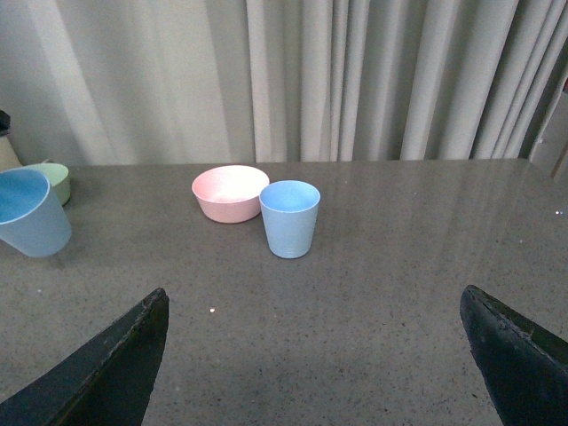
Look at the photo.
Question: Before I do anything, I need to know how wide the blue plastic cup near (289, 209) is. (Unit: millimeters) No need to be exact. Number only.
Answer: 66

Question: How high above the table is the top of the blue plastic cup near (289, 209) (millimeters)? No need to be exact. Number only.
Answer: 80

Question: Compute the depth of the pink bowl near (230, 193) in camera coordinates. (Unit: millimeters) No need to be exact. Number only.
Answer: 598

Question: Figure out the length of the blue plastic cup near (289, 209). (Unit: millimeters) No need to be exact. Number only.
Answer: 104

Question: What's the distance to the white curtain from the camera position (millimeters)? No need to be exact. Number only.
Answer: 618

